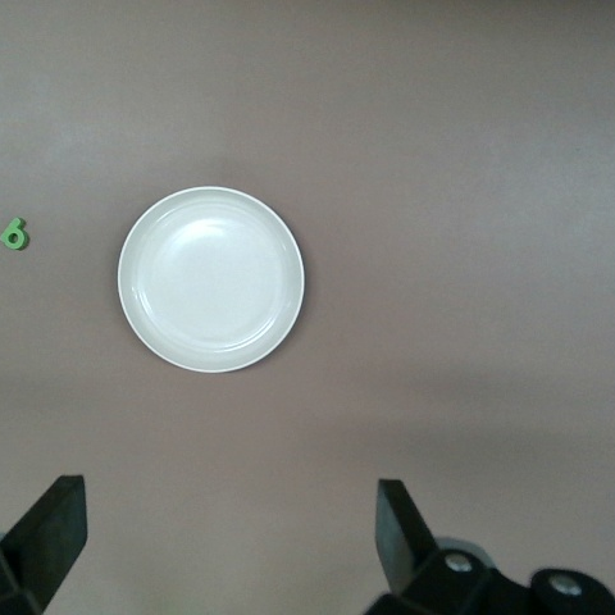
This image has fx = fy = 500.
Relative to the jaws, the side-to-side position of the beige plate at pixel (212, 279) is 1.9 in to the left.
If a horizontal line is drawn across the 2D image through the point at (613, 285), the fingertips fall below it.
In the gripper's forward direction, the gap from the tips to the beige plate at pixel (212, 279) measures 15.5 in.
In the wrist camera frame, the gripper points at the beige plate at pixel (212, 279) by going up.
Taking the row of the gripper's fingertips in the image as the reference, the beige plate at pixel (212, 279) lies above it.
